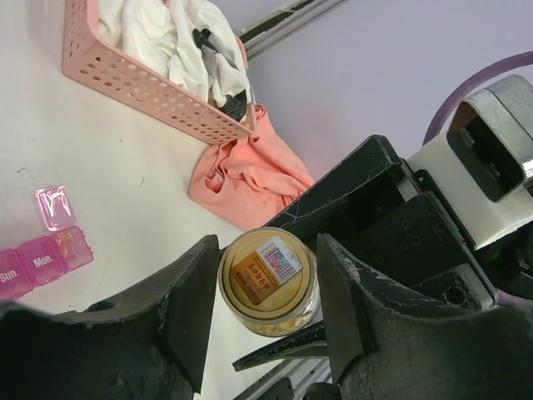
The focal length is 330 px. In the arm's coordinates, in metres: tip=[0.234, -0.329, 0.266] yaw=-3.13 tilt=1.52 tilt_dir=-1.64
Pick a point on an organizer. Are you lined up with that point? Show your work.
Organizer: at (93, 62)
Spot straight below the gripper: (5, 321)
Gap right in the picture ≈ -0.042 m (as if seen from straight overhead; perspective puts the point's pixel right of the landing spot)
Gap up in the picture ≈ 0.261 m
Picture right, in the arm's axes = (cos(yaw), sin(yaw)) = (cos(-3.13), sin(-3.13)) = (-1.000, -0.012)
Picture up, in the arm's axes = (-sin(yaw), cos(yaw)) = (0.012, -1.000)
Move = gap right × picture right + gap up × picture up = -0.042 × (-1.000, -0.012) + 0.261 × (0.012, -1.000) = (0.045, -0.260) m
Target = tip + move = (0.234, -0.329) + (0.045, -0.260) = (0.279, -0.589) m
Length of the move = √(0.045² + (-0.260)²) = 0.264 m
Lined up (within 0.02 m)? 0.264 ≥ 0.02, so no
